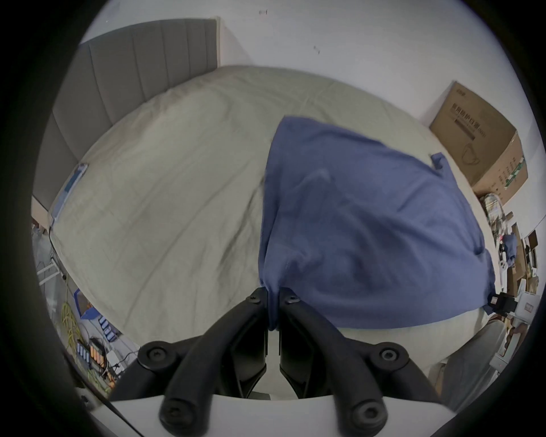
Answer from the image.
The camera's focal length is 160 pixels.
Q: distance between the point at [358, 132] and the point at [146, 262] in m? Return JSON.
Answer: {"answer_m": 0.426}
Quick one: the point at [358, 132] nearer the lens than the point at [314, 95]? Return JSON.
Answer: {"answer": true}
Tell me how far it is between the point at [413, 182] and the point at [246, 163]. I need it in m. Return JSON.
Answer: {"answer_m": 0.306}
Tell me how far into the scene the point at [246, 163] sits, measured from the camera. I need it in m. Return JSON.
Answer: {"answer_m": 0.201}
